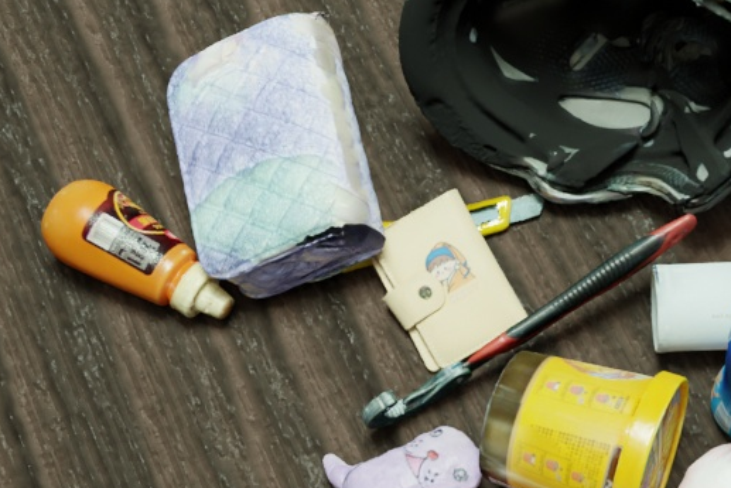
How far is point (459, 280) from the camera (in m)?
0.941
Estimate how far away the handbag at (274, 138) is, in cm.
96.5
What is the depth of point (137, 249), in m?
0.927
